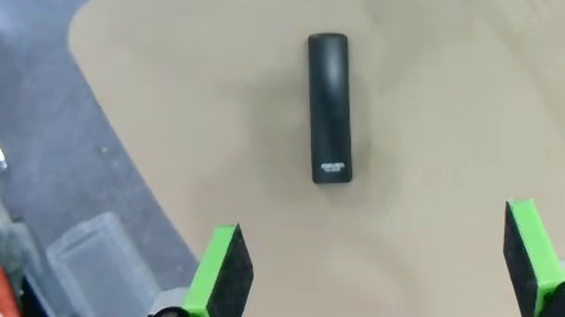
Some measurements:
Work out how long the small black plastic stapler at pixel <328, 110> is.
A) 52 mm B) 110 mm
B

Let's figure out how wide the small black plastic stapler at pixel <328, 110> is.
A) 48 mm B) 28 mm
B

